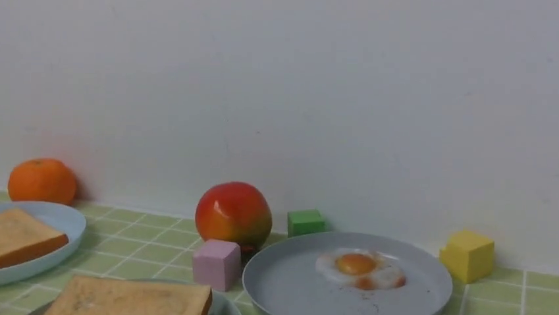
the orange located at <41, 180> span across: 5.3 centimeters.
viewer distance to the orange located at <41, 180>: 72.9 centimeters.
